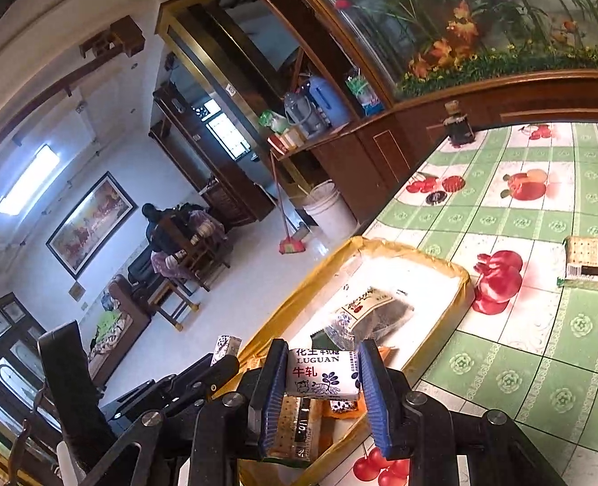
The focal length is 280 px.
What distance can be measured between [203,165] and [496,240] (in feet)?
16.261

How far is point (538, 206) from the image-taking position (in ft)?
0.818

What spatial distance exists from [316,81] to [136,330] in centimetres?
419.5

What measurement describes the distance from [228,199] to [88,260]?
2.887 m

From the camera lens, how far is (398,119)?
1.295m

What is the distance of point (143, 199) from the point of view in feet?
14.759

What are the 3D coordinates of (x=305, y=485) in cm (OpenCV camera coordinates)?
(0.0, 19.9, 16.4)

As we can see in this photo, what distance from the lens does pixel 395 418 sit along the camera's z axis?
0.205 ft

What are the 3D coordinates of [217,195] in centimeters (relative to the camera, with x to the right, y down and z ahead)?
(-133.1, -78.0, 431.7)

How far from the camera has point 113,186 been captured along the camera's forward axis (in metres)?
4.182

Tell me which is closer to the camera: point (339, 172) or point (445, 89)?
point (445, 89)

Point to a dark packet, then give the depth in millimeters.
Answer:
[377, 312], 257 millimeters

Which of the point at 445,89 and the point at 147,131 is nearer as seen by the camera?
the point at 445,89

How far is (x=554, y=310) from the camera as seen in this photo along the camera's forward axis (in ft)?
0.518

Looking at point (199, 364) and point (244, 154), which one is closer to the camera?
point (199, 364)

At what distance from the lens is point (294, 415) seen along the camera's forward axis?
0.206m

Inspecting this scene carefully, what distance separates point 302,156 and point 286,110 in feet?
1.701

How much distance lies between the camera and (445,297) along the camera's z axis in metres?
0.253
